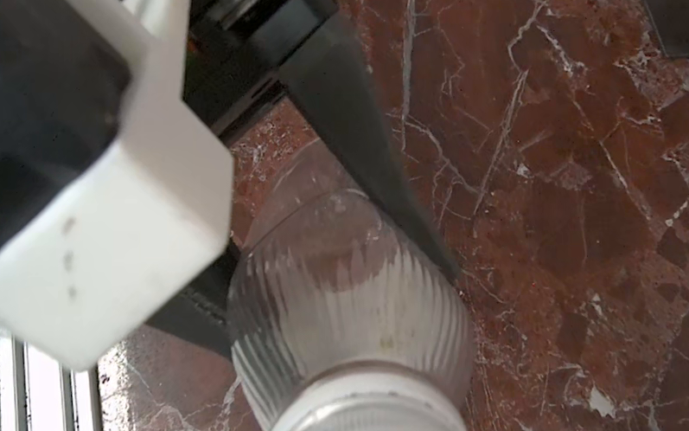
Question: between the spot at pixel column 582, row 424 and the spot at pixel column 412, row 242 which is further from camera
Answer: spot at pixel column 582, row 424

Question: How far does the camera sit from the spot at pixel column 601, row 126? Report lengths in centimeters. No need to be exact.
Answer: 48

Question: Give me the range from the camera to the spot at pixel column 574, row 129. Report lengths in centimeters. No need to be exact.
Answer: 48

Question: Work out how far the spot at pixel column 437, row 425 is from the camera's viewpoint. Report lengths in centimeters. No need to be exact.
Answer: 9

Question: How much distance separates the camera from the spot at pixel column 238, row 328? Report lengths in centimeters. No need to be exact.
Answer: 16

